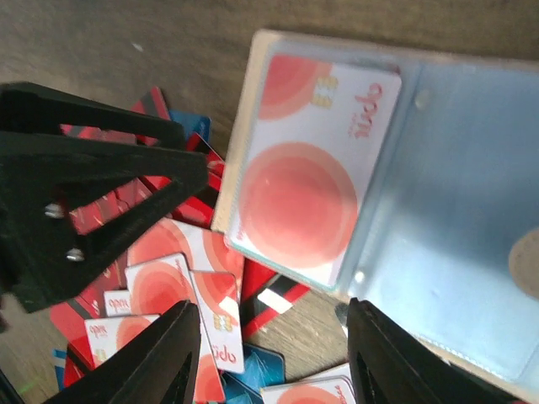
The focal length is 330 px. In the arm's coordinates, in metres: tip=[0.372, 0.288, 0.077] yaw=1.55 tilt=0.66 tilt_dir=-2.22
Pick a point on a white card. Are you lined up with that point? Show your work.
White card: at (216, 292)
Spot straight below the gripper: (334, 279)
Gap right in the picture ≈ -0.069 m
Gap up in the picture ≈ -0.020 m
Picture right, in the arm's axes = (cos(yaw), sin(yaw)) = (cos(1.55), sin(1.55)) = (0.021, 1.000)
Picture up, in the arm's axes = (-sin(yaw), cos(yaw)) = (-1.000, 0.021)
Move = gap right · picture right + gap up · picture up = -0.069 · (0.021, 1.000) + (-0.020) · (-1.000, 0.021) = (0.019, -0.069) m
Goal = tip + move = (0.372, 0.288) + (0.019, -0.069) = (0.391, 0.219) m
Distance to move = √(0.019² + (-0.069)²) = 0.072 m
Lined up (within 0.02 m)? 0.072 ≥ 0.02, so no
